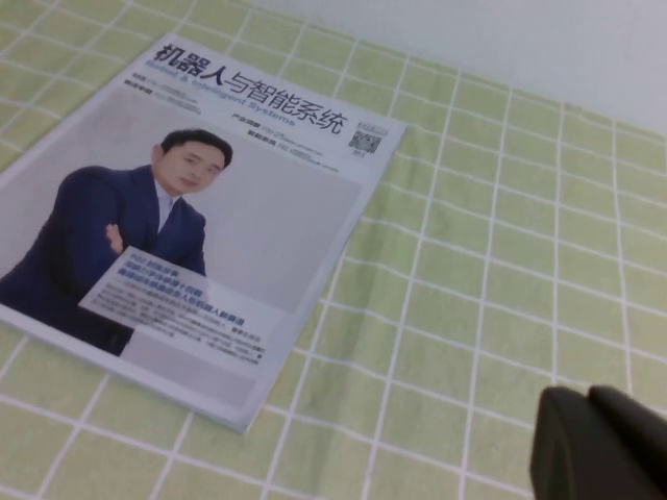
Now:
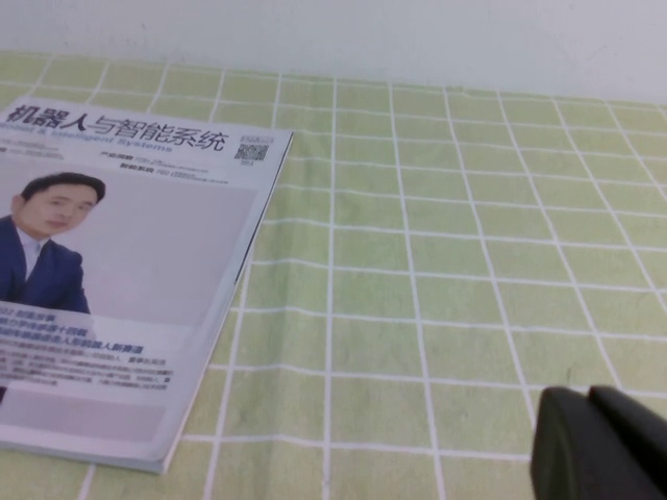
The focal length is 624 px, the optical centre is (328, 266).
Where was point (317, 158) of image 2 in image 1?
[423, 160]
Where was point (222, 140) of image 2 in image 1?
[340, 122]
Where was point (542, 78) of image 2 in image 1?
[662, 118]
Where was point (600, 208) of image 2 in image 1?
out of view
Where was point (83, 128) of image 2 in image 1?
[221, 83]
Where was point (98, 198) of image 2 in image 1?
[225, 163]
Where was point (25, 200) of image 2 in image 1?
[164, 152]
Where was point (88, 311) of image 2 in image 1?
[204, 275]
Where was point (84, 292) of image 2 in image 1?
[204, 255]
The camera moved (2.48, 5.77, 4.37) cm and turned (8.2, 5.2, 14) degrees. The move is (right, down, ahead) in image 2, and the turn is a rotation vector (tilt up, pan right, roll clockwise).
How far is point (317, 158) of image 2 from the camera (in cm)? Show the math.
In image 1: (423, 160)
Lens distortion: small
With the camera's turn undone = (423, 160) rotated by (-8.2, -5.2, -14) degrees = (348, 238)
Shift in y = 238 - 158 = 80 px
Pixels from centre = 238 - 266 = -28 px
Depth = (focal length × move down - pixels from centre × move ahead) / shift = (624 × 5.77 - (-28) × 4.37) / 80 = (3600.48 - (-122.36)) / 80 = 3722.84 / 80 = 46.5 cm
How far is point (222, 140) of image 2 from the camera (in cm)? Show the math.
In image 1: (340, 122)
Lens distortion: small
With the camera's turn undone = (340, 122) rotated by (-8.2, -5.2, -14) degrees = (260, 221)
Shift in y = 221 - 140 = 81 px
Pixels from centre = 221 - 266 = -45 px
Depth = (focal length × move down - pixels from centre × move ahead) / shift = (624 × 5.77 - (-45) × 4.37) / 81 = (3600.48 - (-196.65)) / 81 = 3797.13 / 81 = 46.9 cm
